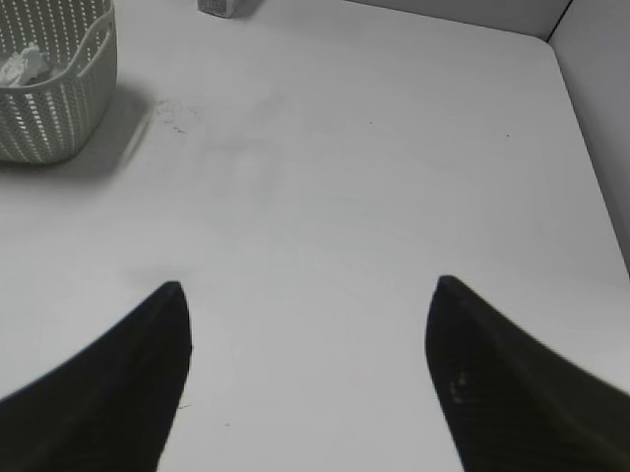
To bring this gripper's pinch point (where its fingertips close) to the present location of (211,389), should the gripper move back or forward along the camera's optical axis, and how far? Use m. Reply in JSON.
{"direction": "forward", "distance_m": 0.181}

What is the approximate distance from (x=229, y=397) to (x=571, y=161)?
38.8 centimetres

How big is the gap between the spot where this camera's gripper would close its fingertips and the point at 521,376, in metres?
0.055

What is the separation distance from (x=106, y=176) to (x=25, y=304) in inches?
4.72

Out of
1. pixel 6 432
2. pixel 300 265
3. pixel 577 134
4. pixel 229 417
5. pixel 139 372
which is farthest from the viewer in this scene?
pixel 577 134

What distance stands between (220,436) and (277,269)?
0.394 feet

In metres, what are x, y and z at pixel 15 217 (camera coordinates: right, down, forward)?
(-0.225, 0.000, 0.364)

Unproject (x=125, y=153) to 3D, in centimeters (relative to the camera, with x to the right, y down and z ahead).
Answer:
(-16.4, -5.5, 41.6)

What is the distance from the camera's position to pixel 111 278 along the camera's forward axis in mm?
341

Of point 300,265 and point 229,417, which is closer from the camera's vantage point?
point 229,417

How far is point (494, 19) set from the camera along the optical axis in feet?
2.028

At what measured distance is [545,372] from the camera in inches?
3.10

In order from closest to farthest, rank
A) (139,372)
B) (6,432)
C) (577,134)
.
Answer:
1. (6,432)
2. (139,372)
3. (577,134)

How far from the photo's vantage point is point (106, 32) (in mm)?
378

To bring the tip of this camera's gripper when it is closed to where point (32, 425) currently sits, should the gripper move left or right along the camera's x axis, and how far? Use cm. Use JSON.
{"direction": "left", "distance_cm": 3.7}

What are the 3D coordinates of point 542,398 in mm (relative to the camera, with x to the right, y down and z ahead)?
(33, 26, 71)

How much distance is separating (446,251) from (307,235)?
113mm

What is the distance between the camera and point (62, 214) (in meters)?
0.370

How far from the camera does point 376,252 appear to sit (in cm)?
38.3

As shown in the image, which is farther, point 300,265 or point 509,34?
point 509,34

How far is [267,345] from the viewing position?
0.325 m

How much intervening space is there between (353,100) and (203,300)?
26.4 centimetres

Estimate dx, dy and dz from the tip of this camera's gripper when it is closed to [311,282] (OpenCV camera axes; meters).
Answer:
(-0.003, 0.023, 0.238)

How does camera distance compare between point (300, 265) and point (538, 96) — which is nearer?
point (300, 265)

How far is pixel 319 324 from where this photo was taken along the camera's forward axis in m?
0.339

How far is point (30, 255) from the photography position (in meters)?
0.346

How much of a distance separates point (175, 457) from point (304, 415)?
3.06 inches
